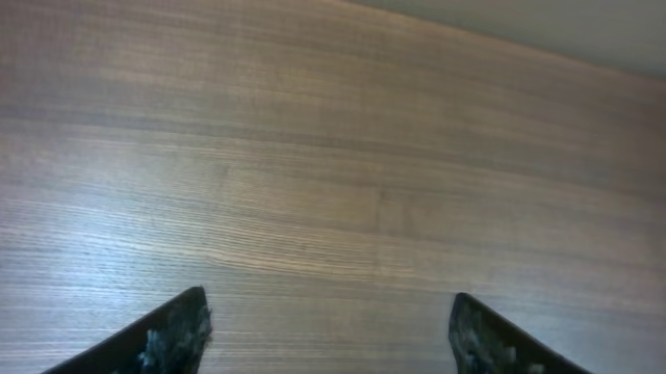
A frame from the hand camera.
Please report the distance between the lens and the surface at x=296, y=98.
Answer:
Around 15.6 inches.
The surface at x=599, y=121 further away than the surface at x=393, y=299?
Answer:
Yes
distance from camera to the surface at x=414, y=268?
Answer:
The surface at x=414, y=268 sits about 13.8 inches away.
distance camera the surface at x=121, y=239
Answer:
Somewhere near 11.9 inches.
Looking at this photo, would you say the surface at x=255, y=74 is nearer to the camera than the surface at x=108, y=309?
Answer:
No
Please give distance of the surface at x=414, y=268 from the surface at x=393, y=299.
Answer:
Approximately 1.6 inches.
